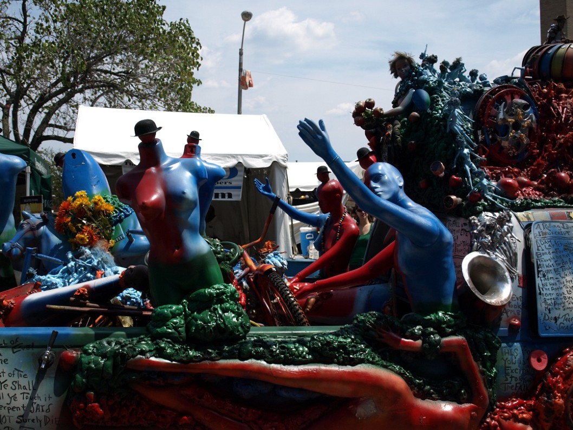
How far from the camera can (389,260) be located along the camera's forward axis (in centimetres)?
356

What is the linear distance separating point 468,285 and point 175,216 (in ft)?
5.17

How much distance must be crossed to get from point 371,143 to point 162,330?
2.13m

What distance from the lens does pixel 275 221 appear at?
10.2 m

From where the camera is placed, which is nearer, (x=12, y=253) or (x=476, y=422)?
(x=476, y=422)

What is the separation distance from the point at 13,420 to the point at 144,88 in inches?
562

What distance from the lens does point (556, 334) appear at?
3049mm

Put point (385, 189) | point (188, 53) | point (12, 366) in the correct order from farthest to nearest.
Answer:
point (188, 53)
point (385, 189)
point (12, 366)

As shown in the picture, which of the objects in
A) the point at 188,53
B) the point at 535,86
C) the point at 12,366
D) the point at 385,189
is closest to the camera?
the point at 12,366

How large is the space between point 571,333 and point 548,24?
3.20 metres

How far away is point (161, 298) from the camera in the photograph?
2.83 m

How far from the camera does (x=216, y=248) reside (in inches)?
133

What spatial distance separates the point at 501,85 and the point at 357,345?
1911mm

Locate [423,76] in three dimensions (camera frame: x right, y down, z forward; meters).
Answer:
(0.86, -0.87, 3.42)

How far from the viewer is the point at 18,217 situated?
1101 cm

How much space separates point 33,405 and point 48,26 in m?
14.3

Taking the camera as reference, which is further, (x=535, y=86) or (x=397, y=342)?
(x=535, y=86)

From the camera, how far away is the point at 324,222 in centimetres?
506

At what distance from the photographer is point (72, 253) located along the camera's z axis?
4645 millimetres

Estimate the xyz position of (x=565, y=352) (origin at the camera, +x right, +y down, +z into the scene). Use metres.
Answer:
(1.58, 0.78, 3.08)

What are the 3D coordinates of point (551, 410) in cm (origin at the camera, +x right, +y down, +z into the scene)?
(144, 106, 295)

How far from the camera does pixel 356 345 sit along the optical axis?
8.81ft

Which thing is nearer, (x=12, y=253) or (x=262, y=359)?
(x=262, y=359)
